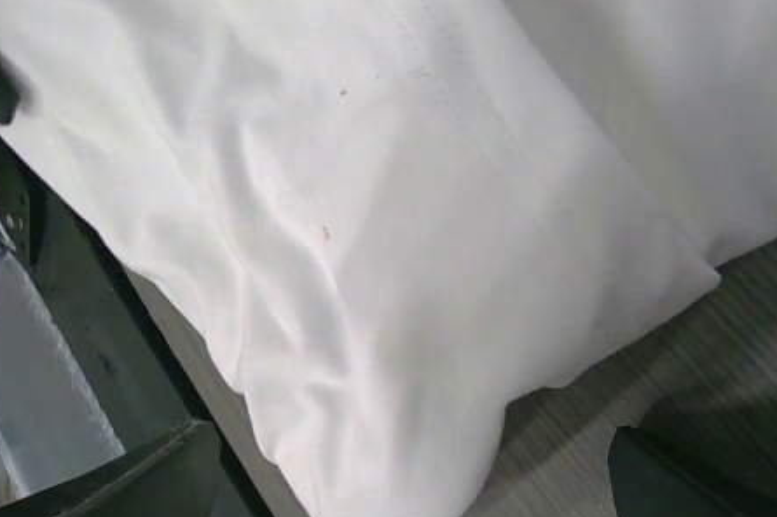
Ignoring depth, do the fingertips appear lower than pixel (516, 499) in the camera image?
No.

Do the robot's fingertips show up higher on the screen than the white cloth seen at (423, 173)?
No.

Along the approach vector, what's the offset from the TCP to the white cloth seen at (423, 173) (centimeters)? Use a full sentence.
The fingertips would draw level with the white cloth seen at (423, 173) after a forward move of 3.4 cm.

